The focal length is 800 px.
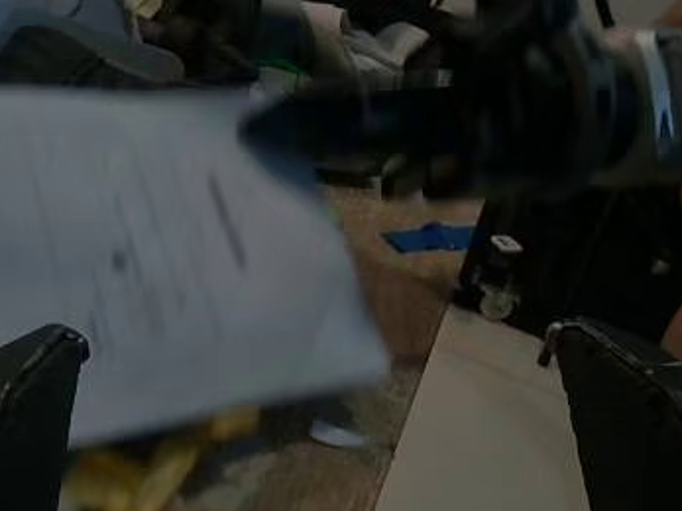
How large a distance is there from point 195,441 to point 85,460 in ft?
0.108

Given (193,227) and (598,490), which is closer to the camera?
(598,490)

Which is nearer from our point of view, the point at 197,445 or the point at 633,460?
the point at 633,460

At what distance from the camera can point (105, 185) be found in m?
0.234

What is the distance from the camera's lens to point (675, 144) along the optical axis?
0.941 feet

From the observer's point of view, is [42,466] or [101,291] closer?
[42,466]

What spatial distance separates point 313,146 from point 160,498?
4.98 inches

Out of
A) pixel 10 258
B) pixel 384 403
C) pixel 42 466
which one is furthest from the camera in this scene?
pixel 384 403

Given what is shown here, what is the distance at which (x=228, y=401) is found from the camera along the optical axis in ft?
0.748

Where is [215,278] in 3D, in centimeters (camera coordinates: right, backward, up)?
(-3.8, -24.3, -0.7)

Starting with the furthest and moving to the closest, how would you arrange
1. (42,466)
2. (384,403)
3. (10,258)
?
(384,403), (10,258), (42,466)

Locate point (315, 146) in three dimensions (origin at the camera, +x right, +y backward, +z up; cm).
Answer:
(-0.9, -27.3, 3.7)

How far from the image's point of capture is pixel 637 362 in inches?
3.60

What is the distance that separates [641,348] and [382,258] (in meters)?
0.293

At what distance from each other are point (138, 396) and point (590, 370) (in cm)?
14.0

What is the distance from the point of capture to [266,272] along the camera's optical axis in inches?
10.06

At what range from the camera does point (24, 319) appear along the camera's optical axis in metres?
0.199

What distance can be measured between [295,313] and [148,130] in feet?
0.249

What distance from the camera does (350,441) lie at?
0.875 ft

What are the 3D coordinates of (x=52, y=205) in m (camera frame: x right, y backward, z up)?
(-0.081, -0.219, 0.014)

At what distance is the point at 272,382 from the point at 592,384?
15.0 cm

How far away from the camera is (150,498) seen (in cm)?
20.6

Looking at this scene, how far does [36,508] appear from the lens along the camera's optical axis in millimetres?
84
